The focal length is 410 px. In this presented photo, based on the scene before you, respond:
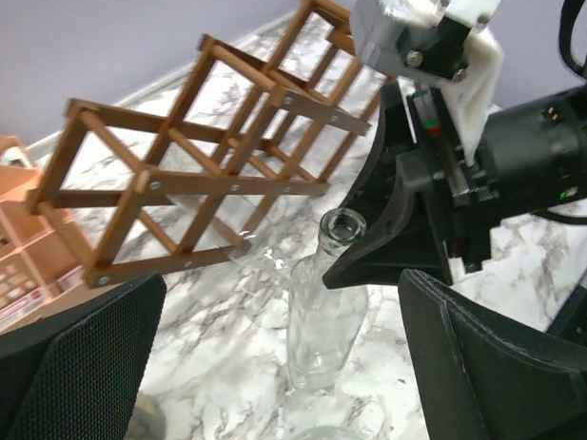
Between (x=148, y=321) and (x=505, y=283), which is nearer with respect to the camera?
(x=148, y=321)

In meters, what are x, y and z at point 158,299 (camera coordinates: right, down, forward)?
(-0.047, 0.028, 0.144)

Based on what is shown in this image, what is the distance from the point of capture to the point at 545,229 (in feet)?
1.96

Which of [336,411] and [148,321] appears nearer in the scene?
[148,321]

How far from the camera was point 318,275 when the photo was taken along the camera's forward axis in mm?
287

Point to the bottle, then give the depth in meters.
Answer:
[326, 308], 0.302 meters

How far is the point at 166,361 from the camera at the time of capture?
0.48 meters

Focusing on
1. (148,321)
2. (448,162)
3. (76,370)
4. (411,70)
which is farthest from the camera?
(448,162)

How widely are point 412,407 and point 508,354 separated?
17.19 inches

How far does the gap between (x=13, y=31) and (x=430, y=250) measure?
61.8 cm

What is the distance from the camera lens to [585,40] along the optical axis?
627 millimetres

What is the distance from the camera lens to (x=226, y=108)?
28.50 inches

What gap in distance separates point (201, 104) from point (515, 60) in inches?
22.06

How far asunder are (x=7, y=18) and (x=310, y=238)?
0.49 metres

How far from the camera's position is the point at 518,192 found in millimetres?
197

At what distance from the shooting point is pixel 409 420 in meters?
0.45

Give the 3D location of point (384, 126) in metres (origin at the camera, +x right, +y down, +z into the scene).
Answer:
(0.050, -0.051, 0.224)

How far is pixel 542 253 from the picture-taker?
574mm
